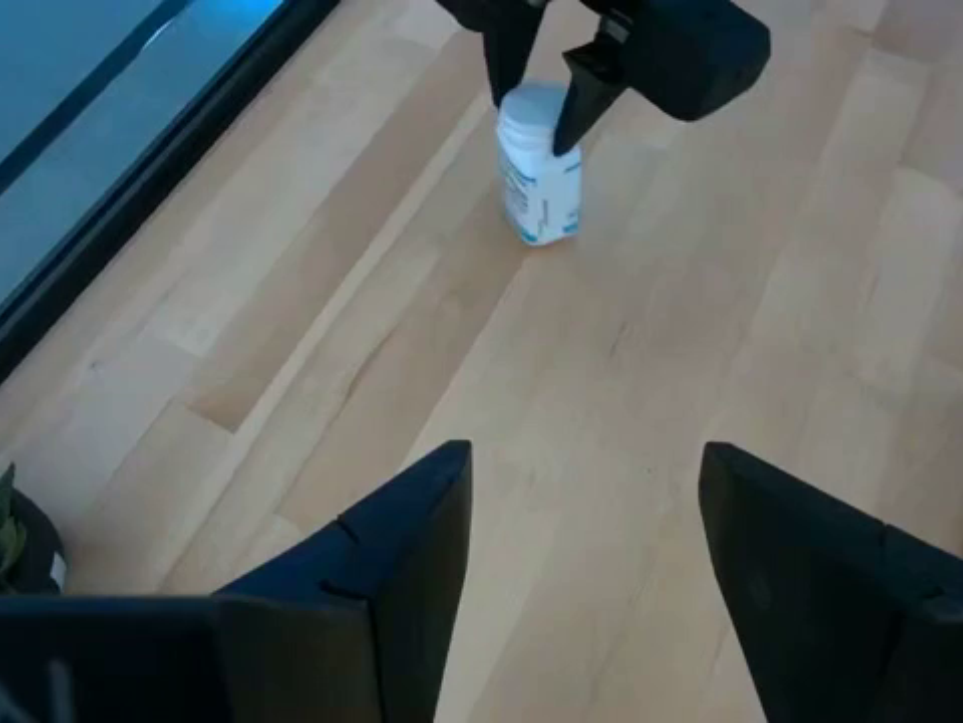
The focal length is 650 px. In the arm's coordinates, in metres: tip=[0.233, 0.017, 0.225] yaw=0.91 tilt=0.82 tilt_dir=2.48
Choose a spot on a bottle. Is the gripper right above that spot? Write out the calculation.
Bottle: at (536, 177)
Spot straight below the gripper: (546, 623)
Gap right in the image ≈ -0.005 m
Gap up in the image ≈ 0.226 m
Image right, in the arm's axes = (cos(yaw), sin(yaw)) = (cos(0.91), sin(0.91)) = (0.614, 0.790)
Image up, in the arm's axes = (-sin(yaw), cos(yaw)) = (-0.790, 0.614)
Move = gap right * image right + gap up * image up = -0.005 * (0.614, 0.790) + 0.226 * (-0.790, 0.614) = (-0.182, 0.135) m
Goal = tip + move = (0.233, 0.017) + (-0.182, 0.135) = (0.051, 0.152) m
Length of the move = sqrt((-0.182)^2 + 0.135^2) = 0.227 m
Lined up (within 0.02 m)? 0.227 >= 0.02, so no
